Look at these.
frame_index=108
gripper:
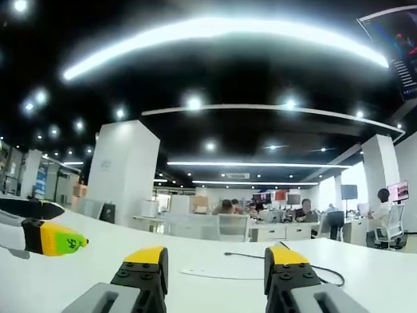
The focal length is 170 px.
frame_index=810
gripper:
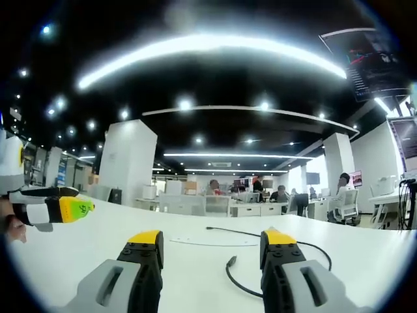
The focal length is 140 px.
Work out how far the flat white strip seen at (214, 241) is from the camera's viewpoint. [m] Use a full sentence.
In this image, the depth of the flat white strip seen at (214, 241) is roughly 0.42m.
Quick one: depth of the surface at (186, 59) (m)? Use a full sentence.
The range from the camera to the surface at (186, 59) is 1.72m.
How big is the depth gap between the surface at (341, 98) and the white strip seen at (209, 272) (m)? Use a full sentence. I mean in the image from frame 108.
Subtracting the depth of the white strip seen at (209, 272) from that of the surface at (341, 98) gives 1.85m.
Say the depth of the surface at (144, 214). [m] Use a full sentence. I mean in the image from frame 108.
The z-distance from the camera to the surface at (144, 214) is 2.45m.
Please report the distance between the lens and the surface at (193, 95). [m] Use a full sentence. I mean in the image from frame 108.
The camera is separated from the surface at (193, 95) by 2.88m.
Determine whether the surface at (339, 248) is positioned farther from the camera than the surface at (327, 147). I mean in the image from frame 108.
no
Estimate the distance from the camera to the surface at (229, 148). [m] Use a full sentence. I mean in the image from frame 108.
From the lens, the surface at (229, 148) is about 4.75m away.
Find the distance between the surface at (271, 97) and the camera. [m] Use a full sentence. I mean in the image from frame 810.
From the lens, the surface at (271, 97) is about 2.48m away.
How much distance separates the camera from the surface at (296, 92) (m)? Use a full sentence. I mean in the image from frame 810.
Measured from the camera, the surface at (296, 92) is 2.14m away.
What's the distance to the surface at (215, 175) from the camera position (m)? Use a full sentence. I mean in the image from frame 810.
The distance from the camera to the surface at (215, 175) comes out to 5.64m.
